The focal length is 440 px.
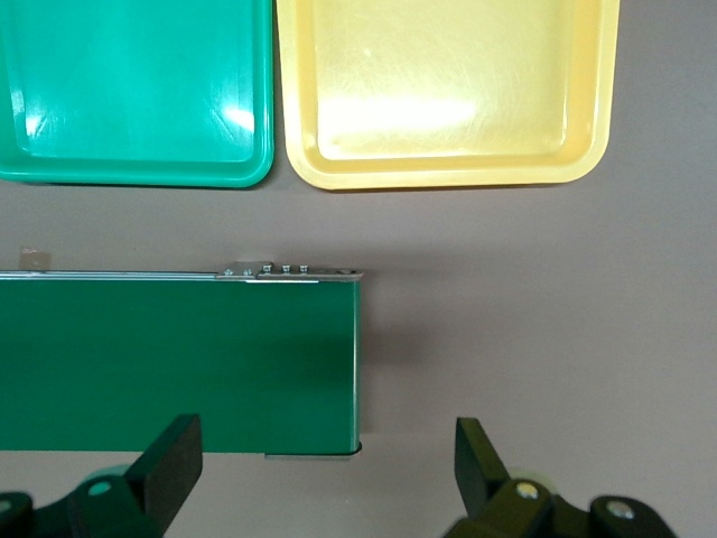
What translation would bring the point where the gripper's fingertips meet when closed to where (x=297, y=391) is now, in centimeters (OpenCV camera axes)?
(-4.2, 3.9, 19.2)

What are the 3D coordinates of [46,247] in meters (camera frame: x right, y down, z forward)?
(-0.295, -0.022, 0.403)

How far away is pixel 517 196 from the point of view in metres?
0.389

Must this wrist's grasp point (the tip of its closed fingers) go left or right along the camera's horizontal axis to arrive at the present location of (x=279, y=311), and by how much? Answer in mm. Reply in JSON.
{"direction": "left", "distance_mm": 54}

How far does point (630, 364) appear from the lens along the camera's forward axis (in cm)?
41.9

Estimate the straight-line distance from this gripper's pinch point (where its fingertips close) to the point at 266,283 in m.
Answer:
0.191

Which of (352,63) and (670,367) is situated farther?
(670,367)

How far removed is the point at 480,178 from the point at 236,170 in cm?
20.7

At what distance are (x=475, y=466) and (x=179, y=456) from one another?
8.9 centimetres

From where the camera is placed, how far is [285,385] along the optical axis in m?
0.355

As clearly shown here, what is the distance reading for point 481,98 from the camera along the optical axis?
0.372m

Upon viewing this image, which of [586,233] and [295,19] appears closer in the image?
[295,19]

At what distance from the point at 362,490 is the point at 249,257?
26.8cm

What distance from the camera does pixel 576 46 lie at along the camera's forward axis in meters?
0.359

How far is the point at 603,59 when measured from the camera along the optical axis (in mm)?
341

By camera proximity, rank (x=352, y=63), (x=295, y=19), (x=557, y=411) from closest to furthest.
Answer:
(x=295, y=19), (x=352, y=63), (x=557, y=411)

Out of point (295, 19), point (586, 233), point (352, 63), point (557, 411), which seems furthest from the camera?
point (557, 411)

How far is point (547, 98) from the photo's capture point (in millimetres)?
372

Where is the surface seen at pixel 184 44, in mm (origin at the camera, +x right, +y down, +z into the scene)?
(-151, -193, 366)

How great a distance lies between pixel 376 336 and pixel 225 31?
11.80 inches

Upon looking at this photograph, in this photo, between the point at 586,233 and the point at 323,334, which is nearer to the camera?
the point at 323,334

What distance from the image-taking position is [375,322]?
1.356 feet

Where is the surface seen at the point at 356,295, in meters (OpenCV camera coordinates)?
(-0.004, 0.019, 0.345)

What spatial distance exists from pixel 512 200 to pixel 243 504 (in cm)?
41.1

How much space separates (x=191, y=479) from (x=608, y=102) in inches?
15.25

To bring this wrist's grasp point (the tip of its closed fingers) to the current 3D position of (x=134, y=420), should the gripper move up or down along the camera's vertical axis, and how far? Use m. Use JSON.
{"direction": "down", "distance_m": 0.065}

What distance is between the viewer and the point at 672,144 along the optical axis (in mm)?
378
